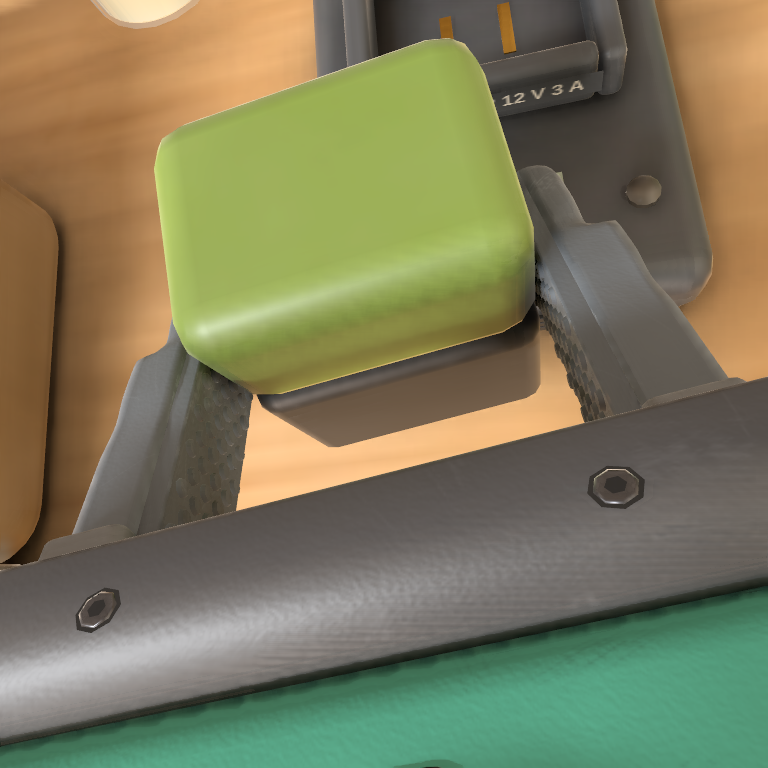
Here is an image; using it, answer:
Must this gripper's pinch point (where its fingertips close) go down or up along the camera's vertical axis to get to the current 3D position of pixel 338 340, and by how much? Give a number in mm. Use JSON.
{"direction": "down", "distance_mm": 21}

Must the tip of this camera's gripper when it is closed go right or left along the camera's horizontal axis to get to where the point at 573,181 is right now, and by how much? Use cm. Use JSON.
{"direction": "right", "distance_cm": 6.1}

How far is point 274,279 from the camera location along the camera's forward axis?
10.3cm

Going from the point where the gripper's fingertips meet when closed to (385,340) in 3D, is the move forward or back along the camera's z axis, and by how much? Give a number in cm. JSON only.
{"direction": "back", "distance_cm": 3.6}

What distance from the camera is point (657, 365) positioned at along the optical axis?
86 mm

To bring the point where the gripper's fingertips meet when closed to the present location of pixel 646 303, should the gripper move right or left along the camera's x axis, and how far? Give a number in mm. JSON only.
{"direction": "right", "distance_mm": 39}

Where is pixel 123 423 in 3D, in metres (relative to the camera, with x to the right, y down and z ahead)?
(-0.043, 0.007, 0.113)

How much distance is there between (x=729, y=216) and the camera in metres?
0.227

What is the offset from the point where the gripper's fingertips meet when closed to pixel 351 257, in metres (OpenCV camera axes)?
(-0.002, 0.009, -0.049)

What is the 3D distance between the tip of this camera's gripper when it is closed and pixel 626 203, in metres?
0.097

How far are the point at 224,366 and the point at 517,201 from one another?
0.053 meters

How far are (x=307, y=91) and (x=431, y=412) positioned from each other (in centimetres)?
8.0

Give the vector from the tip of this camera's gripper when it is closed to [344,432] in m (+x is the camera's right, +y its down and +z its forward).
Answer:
(-0.007, 0.039, 0.015)

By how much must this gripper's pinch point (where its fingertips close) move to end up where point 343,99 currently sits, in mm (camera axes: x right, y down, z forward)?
(-4, -18, -41)

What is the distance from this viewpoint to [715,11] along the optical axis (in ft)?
0.811

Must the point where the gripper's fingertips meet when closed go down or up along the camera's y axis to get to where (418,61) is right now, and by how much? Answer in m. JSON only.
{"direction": "up", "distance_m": 0.024}

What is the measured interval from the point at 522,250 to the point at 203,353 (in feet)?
0.170

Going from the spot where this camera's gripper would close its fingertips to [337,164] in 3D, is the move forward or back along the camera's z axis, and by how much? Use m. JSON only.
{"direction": "back", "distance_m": 0.044}

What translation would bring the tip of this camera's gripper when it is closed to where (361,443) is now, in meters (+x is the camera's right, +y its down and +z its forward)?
(-0.005, 0.048, 0.085)

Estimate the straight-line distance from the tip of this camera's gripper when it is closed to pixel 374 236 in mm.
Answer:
49
